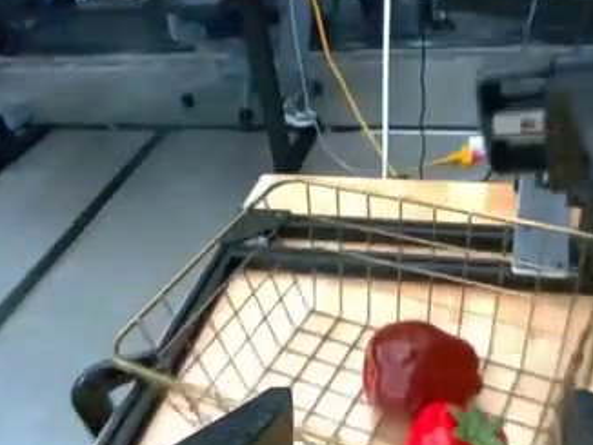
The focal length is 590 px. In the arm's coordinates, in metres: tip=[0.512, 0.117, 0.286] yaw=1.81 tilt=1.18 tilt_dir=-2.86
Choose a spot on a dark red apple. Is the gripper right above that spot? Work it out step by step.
Dark red apple: pixel (421, 362)
Where the gripper would land: below the picture
Offset right in the picture ≈ -0.004 m
Offset up in the picture ≈ 0.211 m
Picture right, in the arm's axes = (cos(yaw), sin(yaw)) = (cos(1.81), sin(1.81)) = (-0.237, 0.972)
Picture up, in the arm's axes = (-sin(yaw), cos(yaw)) = (-0.972, -0.237)
Move = offset right × picture right + offset up × picture up = -0.004 × (-0.237, 0.972) + 0.211 × (-0.972, -0.237) = (-0.204, -0.054) m
New position = tip + move = (0.512, 0.117) + (-0.204, -0.054) = (0.308, 0.063) m
Length of the move = √((-0.204)² + (-0.054)²) = 0.211 m
Lined up (within 0.02 m)? 0.211 ≥ 0.02, so no
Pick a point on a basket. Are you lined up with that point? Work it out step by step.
Basket: pixel (341, 322)
Where the gripper would land: below the picture
Offset right in the picture ≈ -0.075 m
Offset up in the picture ≈ 0.321 m
Picture right, in the arm's axes = (cos(yaw), sin(yaw)) = (cos(1.81), sin(1.81)) = (-0.237, 0.972)
Picture up, in the arm's axes = (-sin(yaw), cos(yaw)) = (-0.972, -0.237)
Move = offset right × picture right + offset up × picture up = -0.075 × (-0.237, 0.972) + 0.321 × (-0.972, -0.237) = (-0.294, -0.149) m
New position = tip + move = (0.512, 0.117) + (-0.294, -0.149) = (0.218, -0.032) m
Length of the move = √((-0.294)² + (-0.149)²) = 0.330 m
Lined up (within 0.02 m)? 0.330 ≥ 0.02, so no
